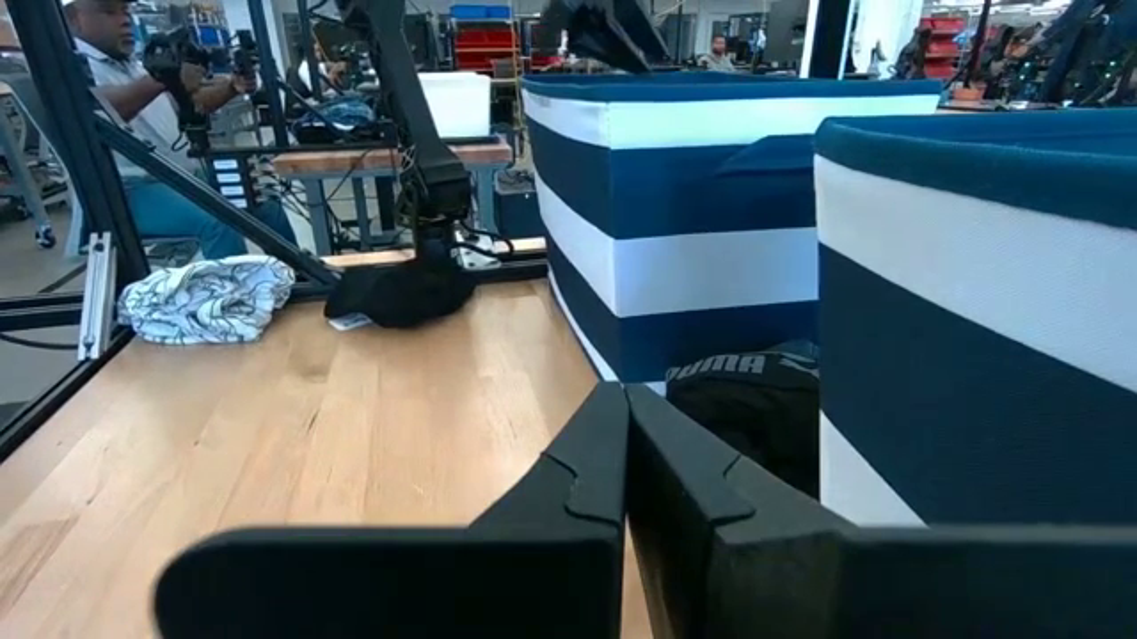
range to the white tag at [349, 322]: 67.3 cm
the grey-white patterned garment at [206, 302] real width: 9.5 cm
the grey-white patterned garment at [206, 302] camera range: 63.3 cm
